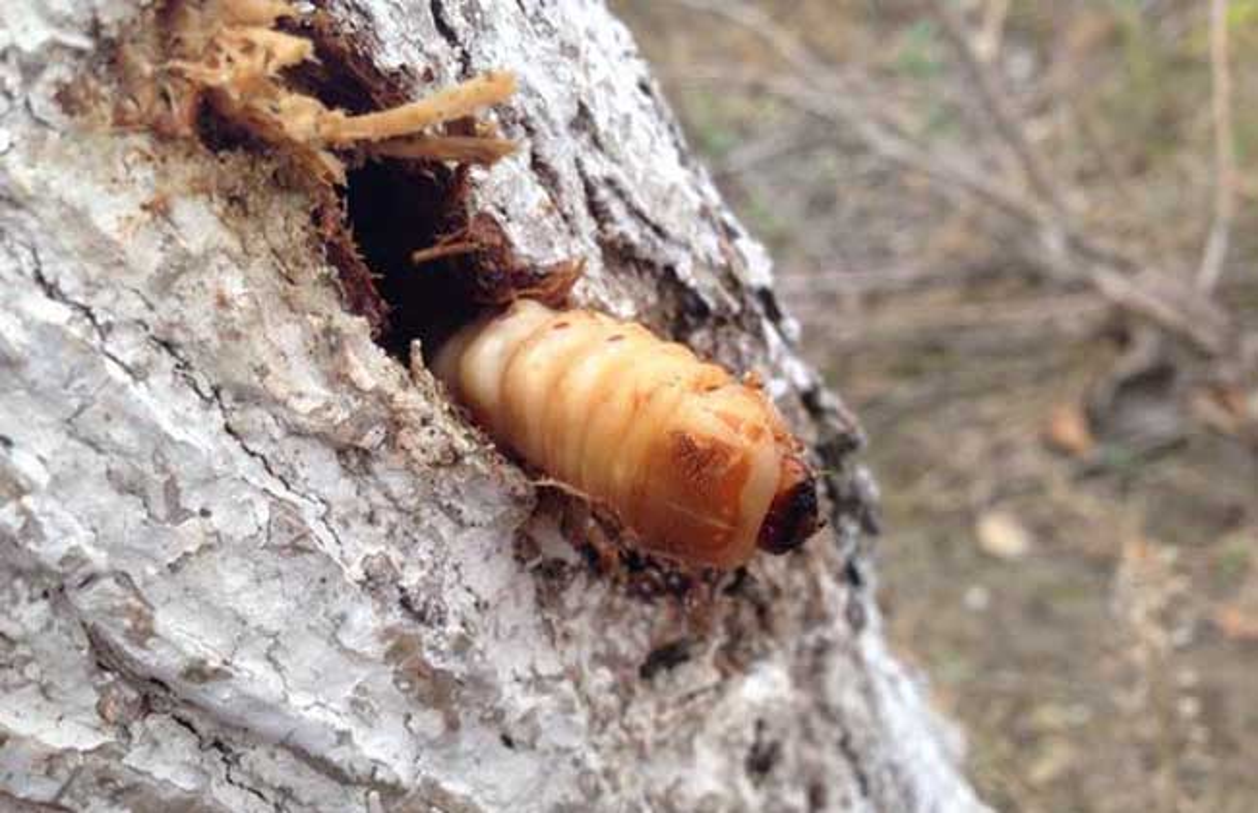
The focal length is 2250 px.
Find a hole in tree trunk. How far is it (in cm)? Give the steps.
Pixel: (393, 240)
Edge pixels: (389, 161), (432, 349)
Size in the image = sqrt((432 - 389)**2 + (349 - 161)**2) = 193 px
Physical size ~ 1.6 cm
Distance from the camera = focal length * physical size / size in the image = 2250 * 1.6 / 193 = 18.7 cm
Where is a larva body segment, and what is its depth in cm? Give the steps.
Pixel: (635, 428)
Edge pixels: (457, 335), (813, 529)
Size in the image = sqrt((813 - 457)**2 + (529 - 335)**2) = 405 px
Physical size ~ 3.2 cm
Distance from the camera = focal length * physical size / size in the image = 2250 * 3.2 / 405 = 17.8 cm
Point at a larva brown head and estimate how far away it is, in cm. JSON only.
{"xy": [790, 510], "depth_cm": 18.0}
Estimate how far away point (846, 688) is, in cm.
24.2
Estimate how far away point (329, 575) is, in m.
0.173
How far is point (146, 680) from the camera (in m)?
0.167
